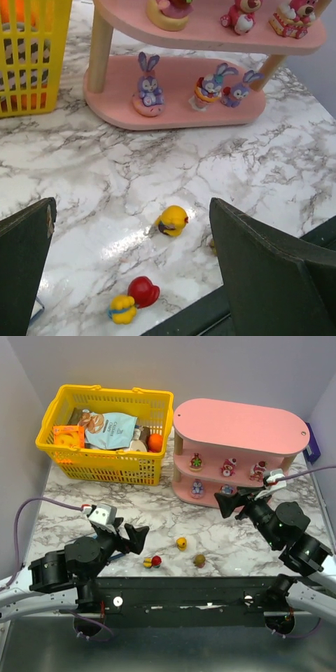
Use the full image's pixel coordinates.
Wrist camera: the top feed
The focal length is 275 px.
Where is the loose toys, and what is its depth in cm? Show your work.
Pixel: (172, 220)
Opposite edges: (161, 213), (183, 228)
Size in the image = sqrt((183 - 161)^2 + (228 - 213)^2) = 27 px
True size ≈ 3.7 cm
Depth = focal length * true size / size in the image = 275 * 3.7 / 27 = 37.7 cm
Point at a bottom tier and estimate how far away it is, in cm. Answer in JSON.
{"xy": [176, 115], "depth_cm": 50.6}
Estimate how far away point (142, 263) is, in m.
0.386
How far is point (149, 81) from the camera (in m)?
0.462
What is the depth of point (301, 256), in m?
0.070
